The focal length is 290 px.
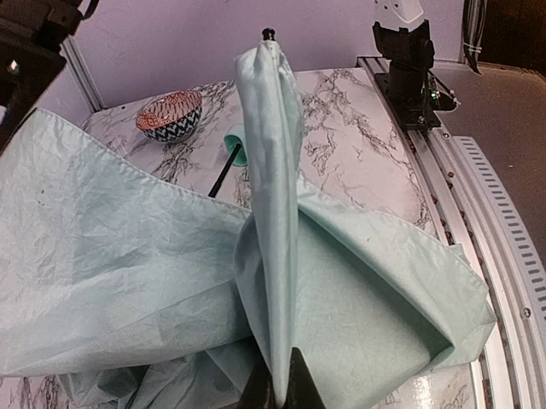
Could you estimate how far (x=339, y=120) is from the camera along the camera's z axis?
425 mm

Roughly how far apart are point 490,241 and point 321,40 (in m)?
0.548

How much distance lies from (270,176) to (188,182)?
326 millimetres

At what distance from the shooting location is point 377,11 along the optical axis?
0.325 m

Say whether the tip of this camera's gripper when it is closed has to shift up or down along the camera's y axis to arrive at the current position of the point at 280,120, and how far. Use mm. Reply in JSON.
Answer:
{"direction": "up", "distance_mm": 78}

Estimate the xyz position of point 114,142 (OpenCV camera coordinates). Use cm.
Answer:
(-32.7, -13.5, 50.2)

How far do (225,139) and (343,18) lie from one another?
0.413m

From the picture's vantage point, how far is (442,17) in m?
0.490

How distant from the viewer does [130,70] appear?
63.3 centimetres

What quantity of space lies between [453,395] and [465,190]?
0.781ft

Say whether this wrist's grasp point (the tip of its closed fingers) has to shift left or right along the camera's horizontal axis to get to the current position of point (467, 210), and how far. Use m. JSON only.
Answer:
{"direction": "right", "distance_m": 0.222}

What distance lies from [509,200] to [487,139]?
131 mm

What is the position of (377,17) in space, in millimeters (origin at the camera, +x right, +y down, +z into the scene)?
(142, -277, 334)

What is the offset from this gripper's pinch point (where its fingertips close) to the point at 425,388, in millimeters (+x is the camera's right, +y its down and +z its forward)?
(118, 90, 88)

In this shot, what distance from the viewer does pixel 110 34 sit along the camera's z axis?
550 mm

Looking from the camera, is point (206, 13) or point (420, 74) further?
point (206, 13)

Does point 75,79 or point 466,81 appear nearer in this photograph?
point 466,81

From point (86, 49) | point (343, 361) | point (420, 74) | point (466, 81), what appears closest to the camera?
point (343, 361)

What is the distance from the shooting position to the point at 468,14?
1.509 feet

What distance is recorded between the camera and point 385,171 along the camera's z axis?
0.341 meters

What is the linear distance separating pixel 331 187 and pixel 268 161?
264 millimetres

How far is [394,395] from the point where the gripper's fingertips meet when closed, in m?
0.159

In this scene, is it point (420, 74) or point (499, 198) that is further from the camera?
point (420, 74)

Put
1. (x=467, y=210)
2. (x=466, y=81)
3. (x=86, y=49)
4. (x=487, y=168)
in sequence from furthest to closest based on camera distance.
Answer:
(x=86, y=49), (x=466, y=81), (x=487, y=168), (x=467, y=210)

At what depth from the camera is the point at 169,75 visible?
650 mm

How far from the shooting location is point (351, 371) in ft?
0.281

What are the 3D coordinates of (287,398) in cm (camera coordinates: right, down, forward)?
(0.2, 4.8, 6.3)
